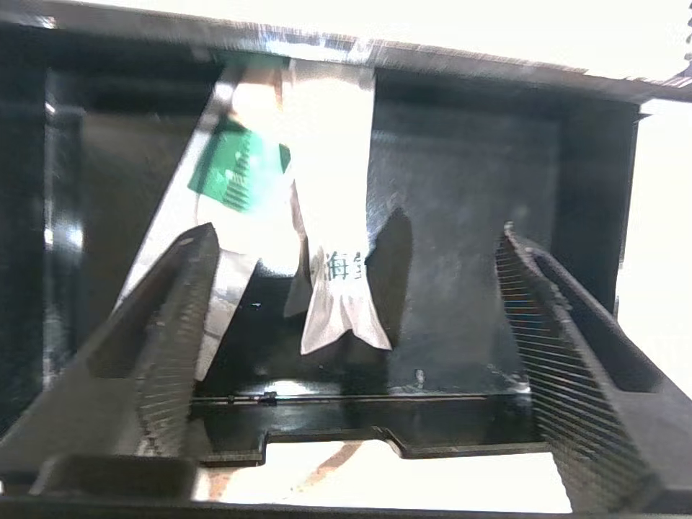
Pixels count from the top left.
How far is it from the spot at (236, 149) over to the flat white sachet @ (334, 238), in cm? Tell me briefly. I get 4.6 cm.
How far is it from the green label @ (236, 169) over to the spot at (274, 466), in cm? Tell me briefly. I get 12.2 cm.
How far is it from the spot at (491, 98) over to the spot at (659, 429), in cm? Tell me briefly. I get 14.1 cm.
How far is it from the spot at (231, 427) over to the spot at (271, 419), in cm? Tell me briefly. I get 1.5 cm.
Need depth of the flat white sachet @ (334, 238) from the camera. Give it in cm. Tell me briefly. The flat white sachet @ (334, 238) sits about 16.6 cm away.
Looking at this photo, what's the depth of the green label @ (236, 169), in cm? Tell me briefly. The depth is 16.3 cm.
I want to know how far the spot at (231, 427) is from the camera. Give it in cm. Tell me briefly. About 15.8 cm.
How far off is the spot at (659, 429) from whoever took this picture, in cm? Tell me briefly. The camera is 6.6 cm from the spot at (659, 429).
